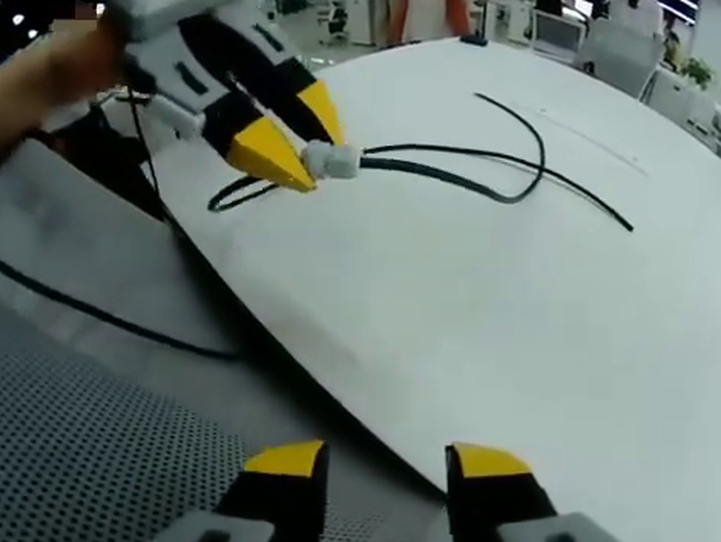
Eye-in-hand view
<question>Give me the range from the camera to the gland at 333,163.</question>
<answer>~0.159 m.</answer>
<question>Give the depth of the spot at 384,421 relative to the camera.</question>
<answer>~0.202 m.</answer>
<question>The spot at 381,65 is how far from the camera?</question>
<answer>~0.682 m.</answer>
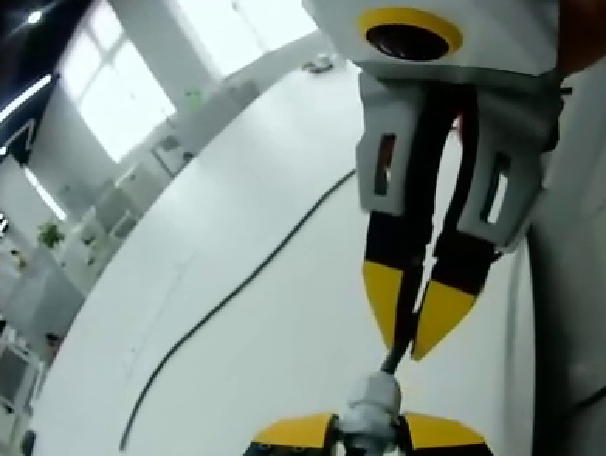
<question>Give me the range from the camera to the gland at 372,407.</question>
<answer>~0.100 m.</answer>
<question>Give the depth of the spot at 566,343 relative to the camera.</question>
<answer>~0.177 m.</answer>
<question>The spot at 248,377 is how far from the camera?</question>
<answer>~0.326 m.</answer>
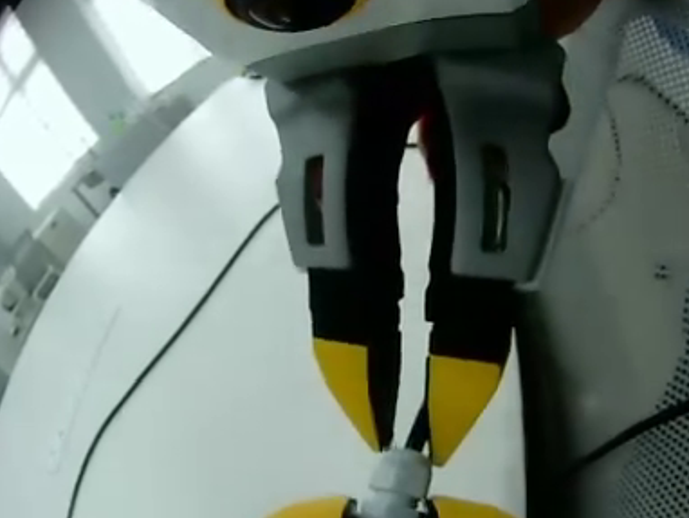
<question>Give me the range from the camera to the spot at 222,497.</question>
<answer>~0.242 m.</answer>
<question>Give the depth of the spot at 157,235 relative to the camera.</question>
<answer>~0.662 m.</answer>
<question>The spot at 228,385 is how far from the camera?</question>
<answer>~0.320 m.</answer>
